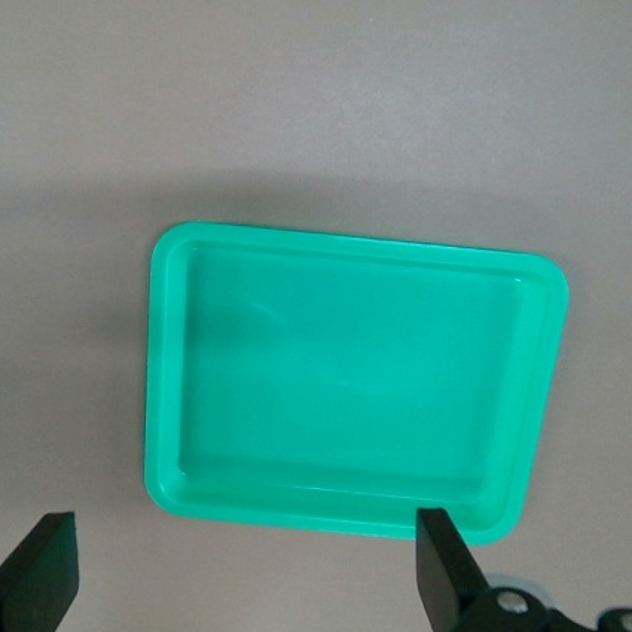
Q: Can you estimate how wide the green tray at (342, 382) actually is? Measure in mm.
A: 330 mm.
Q: How far away from the viewer does the green tray at (342, 382) sit? Measure in mm.
A: 505 mm.
